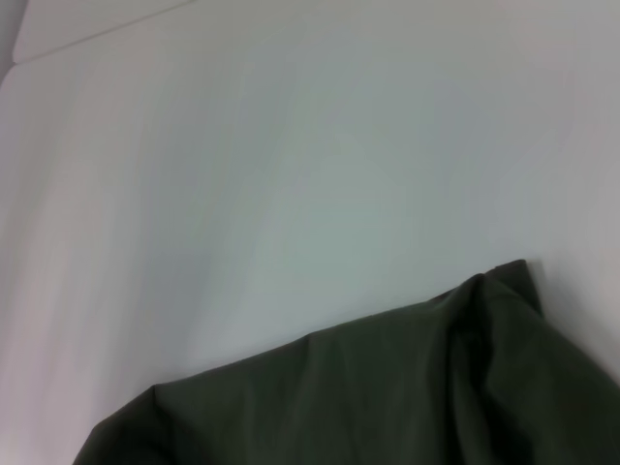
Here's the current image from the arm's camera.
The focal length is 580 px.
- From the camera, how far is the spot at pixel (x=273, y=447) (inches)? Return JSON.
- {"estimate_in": 10.9}
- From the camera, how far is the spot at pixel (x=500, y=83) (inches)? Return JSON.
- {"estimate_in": 11.7}
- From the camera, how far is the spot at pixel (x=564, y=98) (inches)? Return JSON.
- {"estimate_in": 10.8}
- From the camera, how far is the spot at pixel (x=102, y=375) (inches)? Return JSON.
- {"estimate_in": 17.3}
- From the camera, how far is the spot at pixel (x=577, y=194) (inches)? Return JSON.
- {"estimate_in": 10.1}
